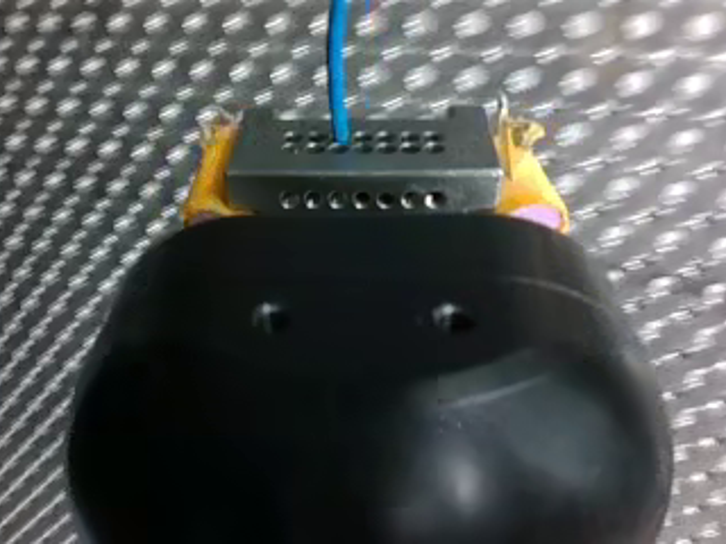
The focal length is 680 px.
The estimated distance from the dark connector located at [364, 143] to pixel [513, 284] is 6 cm.
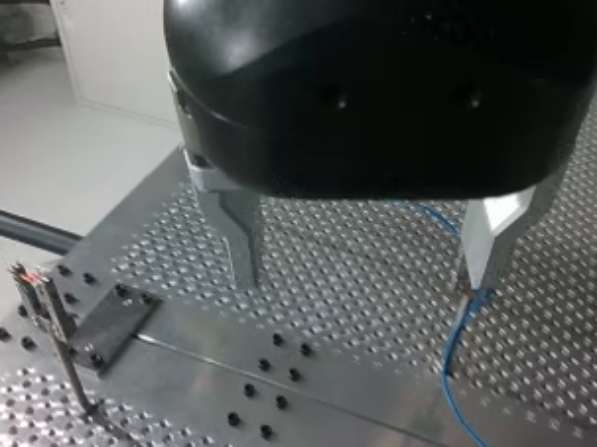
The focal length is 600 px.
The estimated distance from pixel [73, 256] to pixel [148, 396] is 20 cm.
